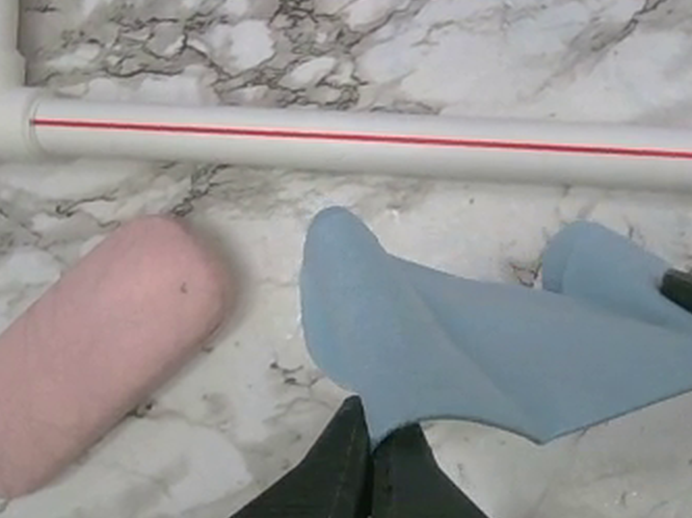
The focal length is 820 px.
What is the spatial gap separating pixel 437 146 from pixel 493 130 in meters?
0.02

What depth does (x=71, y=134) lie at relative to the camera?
0.37 m

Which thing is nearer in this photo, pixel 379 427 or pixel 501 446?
pixel 379 427

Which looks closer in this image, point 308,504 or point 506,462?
point 308,504

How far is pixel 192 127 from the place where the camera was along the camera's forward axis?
35.3 centimetres

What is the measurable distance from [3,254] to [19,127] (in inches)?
2.82

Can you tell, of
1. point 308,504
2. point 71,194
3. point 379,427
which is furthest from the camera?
point 71,194

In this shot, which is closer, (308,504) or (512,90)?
(308,504)

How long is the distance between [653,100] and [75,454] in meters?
0.30

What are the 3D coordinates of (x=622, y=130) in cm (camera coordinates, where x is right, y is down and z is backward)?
(10.8, -5.0, -31.4)

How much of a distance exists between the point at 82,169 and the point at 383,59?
5.98 inches

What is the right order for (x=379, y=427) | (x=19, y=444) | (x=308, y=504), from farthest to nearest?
(x=19, y=444) > (x=379, y=427) > (x=308, y=504)

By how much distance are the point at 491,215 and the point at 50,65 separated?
0.719 ft

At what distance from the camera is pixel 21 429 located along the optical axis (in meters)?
0.37

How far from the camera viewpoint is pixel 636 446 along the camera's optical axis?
33.8cm

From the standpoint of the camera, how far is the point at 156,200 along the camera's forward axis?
390 mm

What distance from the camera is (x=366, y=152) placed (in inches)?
13.27

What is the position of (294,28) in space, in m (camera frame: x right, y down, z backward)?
(-0.022, -0.102, -0.372)

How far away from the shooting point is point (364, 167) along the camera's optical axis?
34.5 cm

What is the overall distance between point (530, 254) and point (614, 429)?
84 millimetres

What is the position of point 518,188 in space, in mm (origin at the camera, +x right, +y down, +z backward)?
(75, -30, -349)

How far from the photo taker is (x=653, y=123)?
335 millimetres

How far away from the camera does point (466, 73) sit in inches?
13.92
